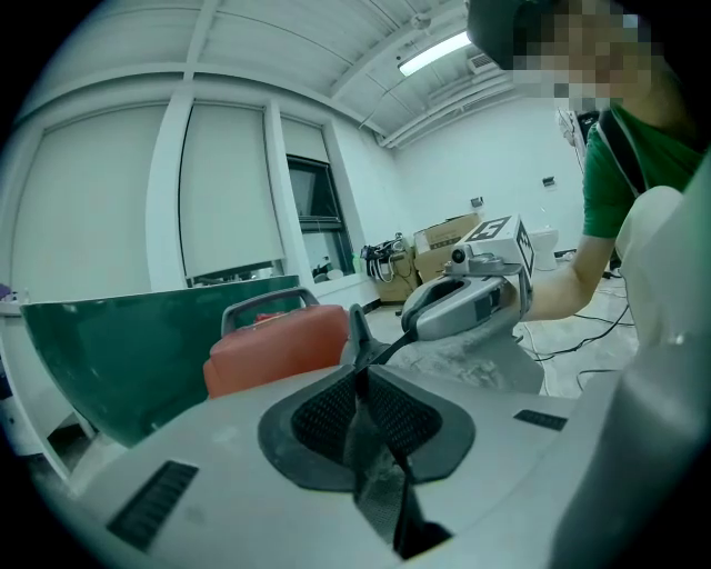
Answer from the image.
How much distance separates the camera from the surface at <462, 160>?
A. 31.0 ft B. 66.7 ft C. 14.4 ft D. 6.7 ft

D. 6.7 ft

I'm wondering how far the surface at <392, 297> is from the surface at <404, 266>.
A. 1.2 ft B. 0.6 ft C. 0.3 ft D. 2.5 ft

A. 1.2 ft

Distance of the surface at <221, 258> from the lens?
A. 3.4 ft B. 5.8 ft

A. 3.4 ft

